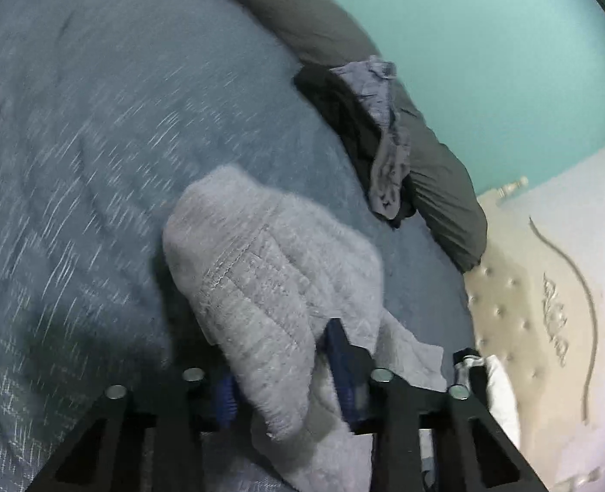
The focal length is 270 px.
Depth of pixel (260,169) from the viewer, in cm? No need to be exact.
25cm
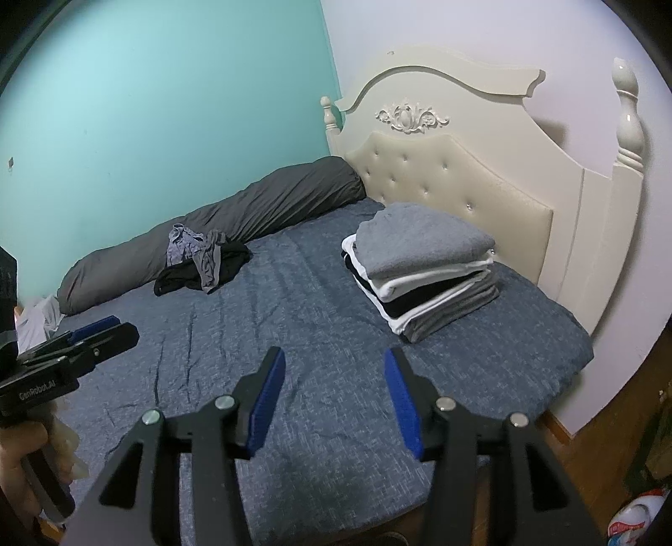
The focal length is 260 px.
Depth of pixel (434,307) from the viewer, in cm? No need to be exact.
47cm
